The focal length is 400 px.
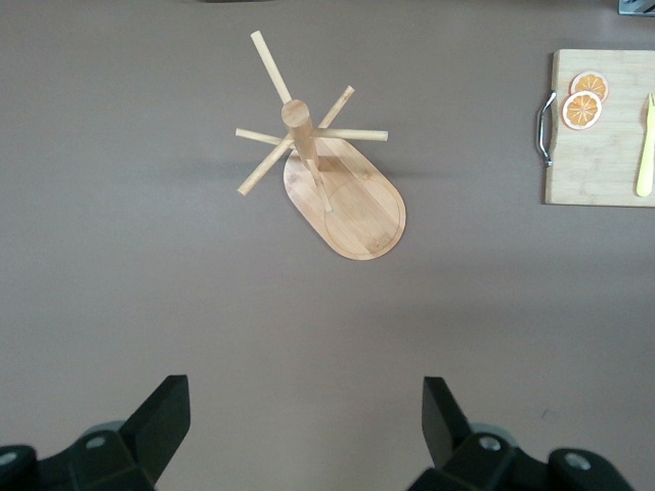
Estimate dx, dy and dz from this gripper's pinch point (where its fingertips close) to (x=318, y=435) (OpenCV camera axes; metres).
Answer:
(-0.010, 0.249, 0.498)

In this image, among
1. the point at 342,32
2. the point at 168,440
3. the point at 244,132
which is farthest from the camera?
the point at 342,32

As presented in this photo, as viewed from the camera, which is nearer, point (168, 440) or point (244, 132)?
point (168, 440)

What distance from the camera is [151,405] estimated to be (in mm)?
126

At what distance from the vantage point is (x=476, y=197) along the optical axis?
0.638m

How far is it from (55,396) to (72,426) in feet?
0.187

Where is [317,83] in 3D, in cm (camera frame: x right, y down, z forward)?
(-2.1, -26.4, 62.6)

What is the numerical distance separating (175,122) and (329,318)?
1.310ft

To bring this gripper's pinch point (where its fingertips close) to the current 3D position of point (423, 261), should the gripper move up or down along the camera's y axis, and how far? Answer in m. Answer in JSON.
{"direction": "up", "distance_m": 0.044}

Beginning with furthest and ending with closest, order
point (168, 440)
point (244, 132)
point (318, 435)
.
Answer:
point (318, 435), point (244, 132), point (168, 440)

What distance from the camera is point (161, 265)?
0.642 meters

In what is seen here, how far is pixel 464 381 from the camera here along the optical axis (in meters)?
0.657

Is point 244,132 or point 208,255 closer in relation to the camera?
point 244,132

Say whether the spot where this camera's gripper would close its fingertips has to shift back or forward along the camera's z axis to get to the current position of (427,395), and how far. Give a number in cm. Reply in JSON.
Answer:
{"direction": "back", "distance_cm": 2.5}

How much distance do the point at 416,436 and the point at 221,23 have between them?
0.742 metres

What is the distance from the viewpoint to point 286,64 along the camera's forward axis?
0.623 meters

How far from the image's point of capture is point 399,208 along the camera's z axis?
2.069 feet

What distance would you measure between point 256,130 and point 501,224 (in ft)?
1.388

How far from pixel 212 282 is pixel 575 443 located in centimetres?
66.5

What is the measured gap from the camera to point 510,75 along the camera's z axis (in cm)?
62.6

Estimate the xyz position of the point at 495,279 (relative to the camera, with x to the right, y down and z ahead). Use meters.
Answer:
(0.270, 0.049, 0.647)

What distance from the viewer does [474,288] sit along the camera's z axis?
64.7 centimetres

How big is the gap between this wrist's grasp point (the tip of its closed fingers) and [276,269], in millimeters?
487

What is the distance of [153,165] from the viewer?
2.072 feet

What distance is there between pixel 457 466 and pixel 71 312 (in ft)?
2.356

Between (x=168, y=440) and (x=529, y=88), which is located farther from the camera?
(x=529, y=88)

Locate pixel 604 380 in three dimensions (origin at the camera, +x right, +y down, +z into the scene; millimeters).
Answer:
(458, 218, 658)
